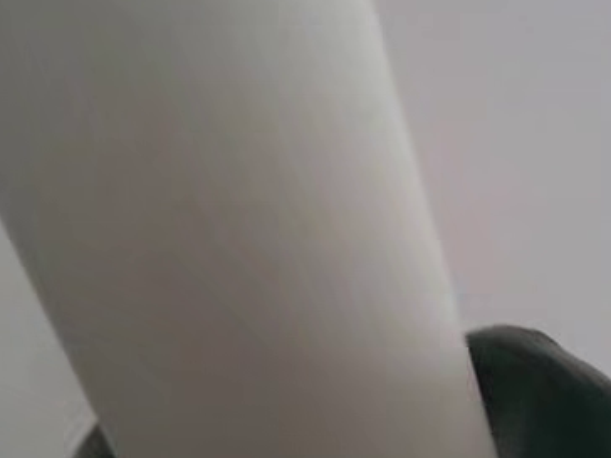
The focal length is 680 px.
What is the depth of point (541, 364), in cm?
6.9
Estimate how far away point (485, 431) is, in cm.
6.5
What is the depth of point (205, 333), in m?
0.057
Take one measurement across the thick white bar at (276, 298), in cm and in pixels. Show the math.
True size ~ 3.6 cm
Edges: (70, 357), (440, 253)
Apparent size = sqrt((440 - 70)**2 + (357 - 253)**2) = 384 px
